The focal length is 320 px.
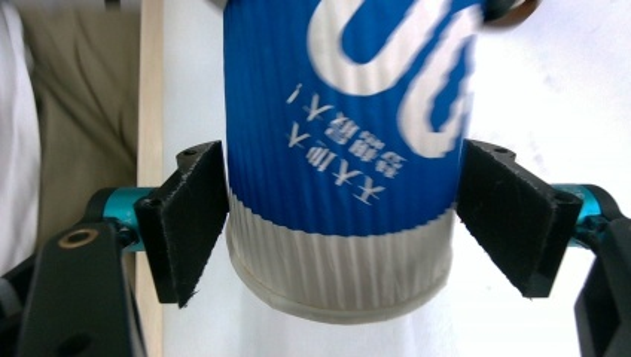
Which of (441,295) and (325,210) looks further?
(441,295)

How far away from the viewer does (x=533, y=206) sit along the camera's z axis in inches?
2.94

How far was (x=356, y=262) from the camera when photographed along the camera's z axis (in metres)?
0.084

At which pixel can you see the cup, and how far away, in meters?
(343,186), 0.077 meters

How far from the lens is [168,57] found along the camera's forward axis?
209mm

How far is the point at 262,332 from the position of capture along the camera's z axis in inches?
6.82

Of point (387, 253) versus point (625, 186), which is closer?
point (387, 253)

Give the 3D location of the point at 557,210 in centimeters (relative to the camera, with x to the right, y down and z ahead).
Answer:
(5.3, 0.7, 7.0)

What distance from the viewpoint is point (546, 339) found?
0.201 metres

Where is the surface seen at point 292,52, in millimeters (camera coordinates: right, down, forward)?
(-5, -26, 66)

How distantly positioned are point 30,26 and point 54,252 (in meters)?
0.335

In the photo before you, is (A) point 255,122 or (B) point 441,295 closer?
(A) point 255,122

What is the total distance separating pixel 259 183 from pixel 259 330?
12.2cm

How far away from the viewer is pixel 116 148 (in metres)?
0.291

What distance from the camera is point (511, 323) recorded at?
200 millimetres

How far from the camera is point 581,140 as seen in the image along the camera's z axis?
25.6cm

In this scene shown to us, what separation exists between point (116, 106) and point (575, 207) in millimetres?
341

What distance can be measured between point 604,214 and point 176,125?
0.200 m
